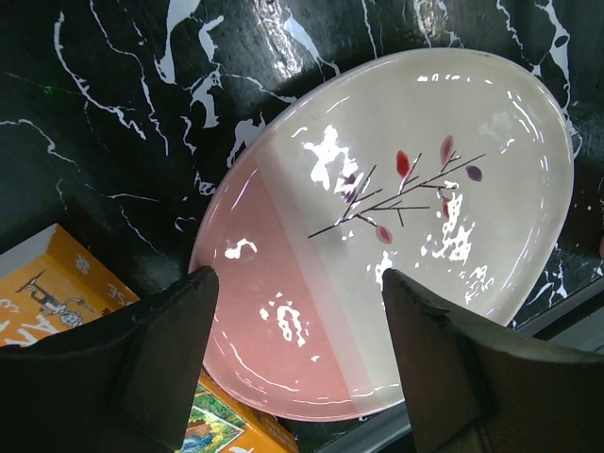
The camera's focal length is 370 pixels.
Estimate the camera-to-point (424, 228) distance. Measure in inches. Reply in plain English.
About 7.2 inches from the camera.
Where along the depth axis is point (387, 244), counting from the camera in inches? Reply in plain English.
7.1 inches, roughly.
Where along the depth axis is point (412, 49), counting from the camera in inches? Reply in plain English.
Around 5.7 inches.
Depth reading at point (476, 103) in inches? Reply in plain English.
Somewhere near 6.1 inches.
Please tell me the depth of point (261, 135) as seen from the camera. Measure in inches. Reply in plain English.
Estimated at 5.3 inches.
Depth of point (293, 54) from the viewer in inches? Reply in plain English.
It's roughly 5.1 inches from the lens.
